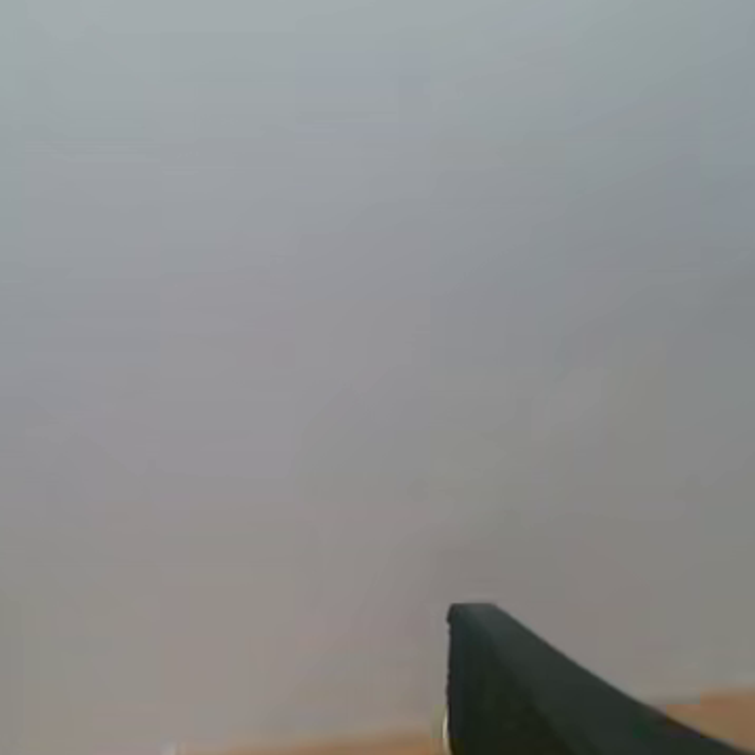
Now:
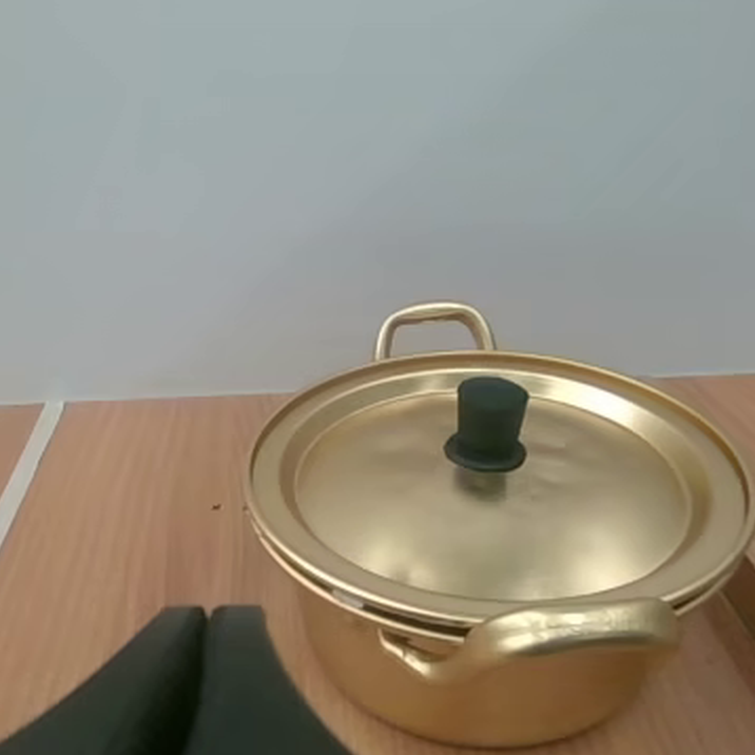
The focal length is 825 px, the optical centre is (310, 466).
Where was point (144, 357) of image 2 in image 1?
[240, 724]
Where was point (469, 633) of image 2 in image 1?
out of view
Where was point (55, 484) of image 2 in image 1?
out of view
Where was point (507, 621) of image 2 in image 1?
out of view
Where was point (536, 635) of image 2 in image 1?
out of view
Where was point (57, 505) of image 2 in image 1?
out of view
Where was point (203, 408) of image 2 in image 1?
out of view
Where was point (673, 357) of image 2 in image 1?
[705, 684]
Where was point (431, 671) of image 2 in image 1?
out of view
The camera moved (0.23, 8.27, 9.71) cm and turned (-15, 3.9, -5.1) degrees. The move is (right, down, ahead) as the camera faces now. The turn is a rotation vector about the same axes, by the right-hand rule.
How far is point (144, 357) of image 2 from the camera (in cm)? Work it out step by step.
In image 1: (240, 724)
Lens distortion: small
With the camera's turn undone = (240, 724) rotated by (15, -3.9, 5.1) degrees = (175, 492)
Shift in y = 492 - 357 = 135 px
Pixels from centre = 492 - 466 = 26 px
Depth = (focal length × move down - pixels from centre × move ahead) / shift = (825 × 8.27 - 26 × 9.71) / 135 = (6822.75 - 252.46) / 135 = 6570.29 / 135 = 48.7 cm
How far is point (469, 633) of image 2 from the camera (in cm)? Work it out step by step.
In image 1: out of view, so can't triangulate
Estimated depth ≈ 21.9 cm
